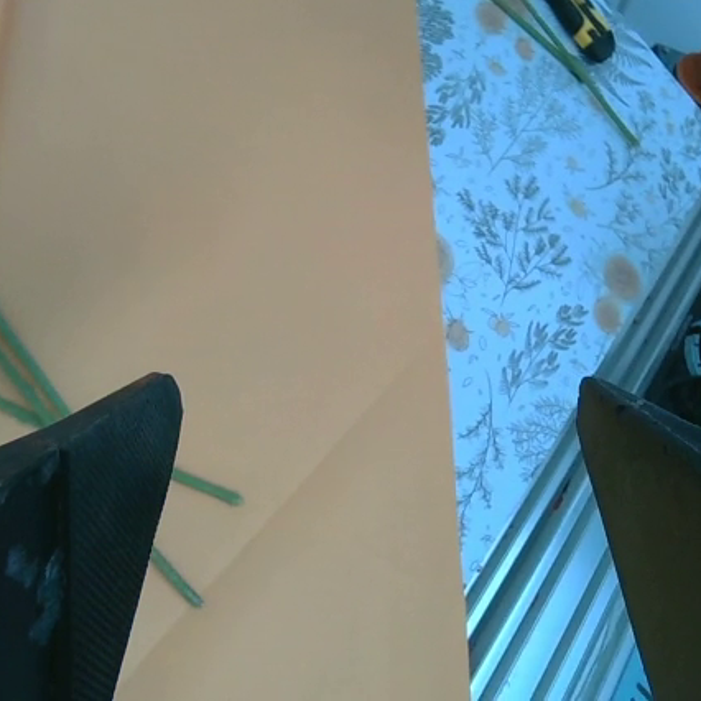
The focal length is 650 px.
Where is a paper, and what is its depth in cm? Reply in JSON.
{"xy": [203, 198], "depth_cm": 37.3}
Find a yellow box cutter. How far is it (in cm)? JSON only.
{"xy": [580, 17], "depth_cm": 56.9}
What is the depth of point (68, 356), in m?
0.316
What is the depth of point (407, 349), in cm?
40.5
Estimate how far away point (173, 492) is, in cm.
31.9
